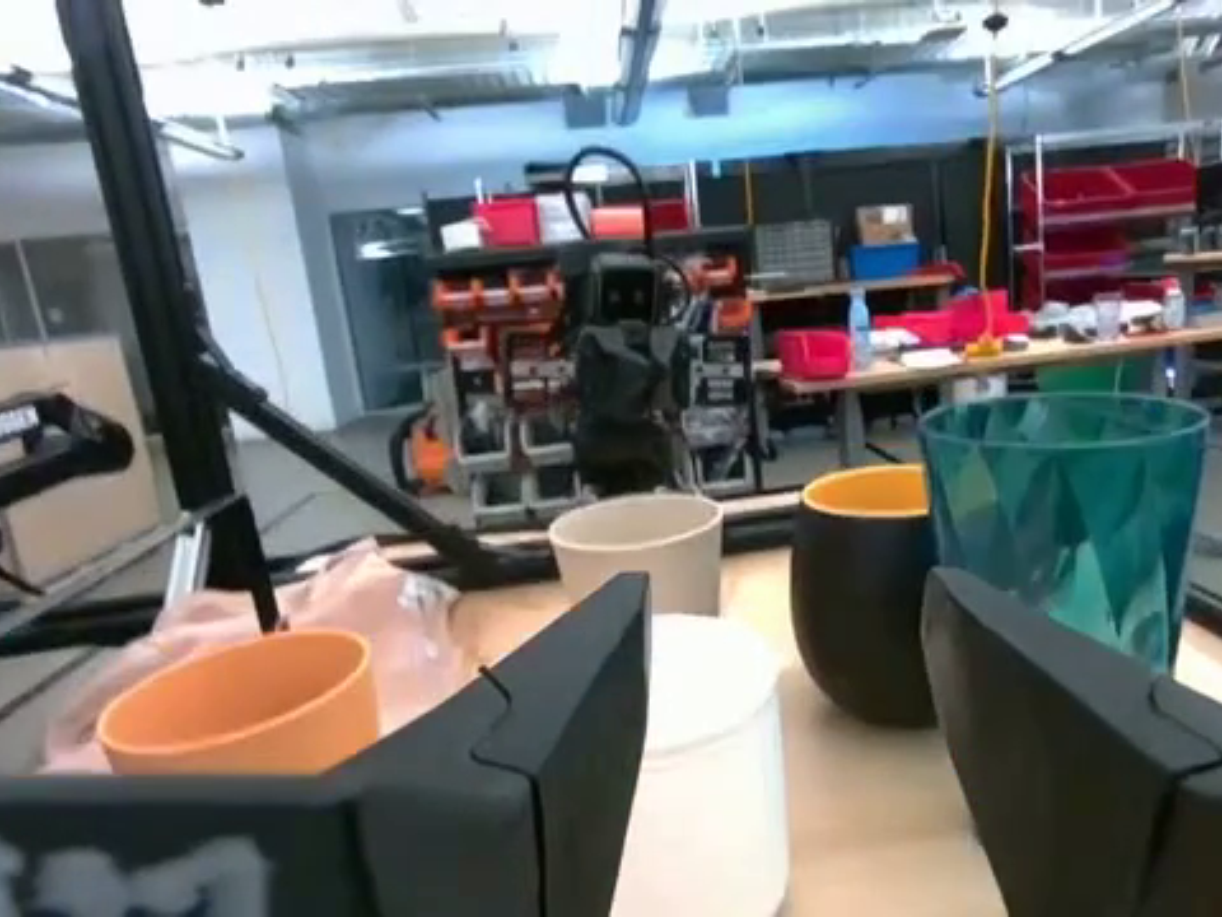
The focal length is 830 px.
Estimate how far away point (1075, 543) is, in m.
0.245
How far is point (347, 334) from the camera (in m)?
5.064
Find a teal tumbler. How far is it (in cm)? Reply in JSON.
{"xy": [1062, 469], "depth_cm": 23.7}
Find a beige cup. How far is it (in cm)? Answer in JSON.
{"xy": [642, 518], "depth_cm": 41.8}
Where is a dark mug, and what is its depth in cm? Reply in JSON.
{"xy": [864, 536], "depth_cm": 34.8}
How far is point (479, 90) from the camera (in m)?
4.800
